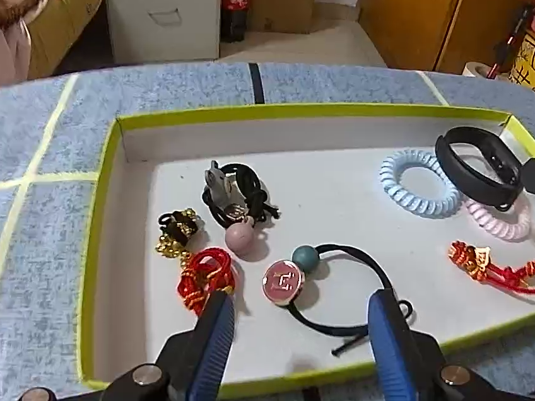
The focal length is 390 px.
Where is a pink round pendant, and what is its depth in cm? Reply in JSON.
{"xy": [281, 280], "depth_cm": 17.1}
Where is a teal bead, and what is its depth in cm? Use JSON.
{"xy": [306, 257], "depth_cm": 17.8}
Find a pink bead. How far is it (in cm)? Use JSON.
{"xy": [240, 234], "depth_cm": 18.0}
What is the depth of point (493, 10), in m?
0.865
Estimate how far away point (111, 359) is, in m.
0.138
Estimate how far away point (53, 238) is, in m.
0.177
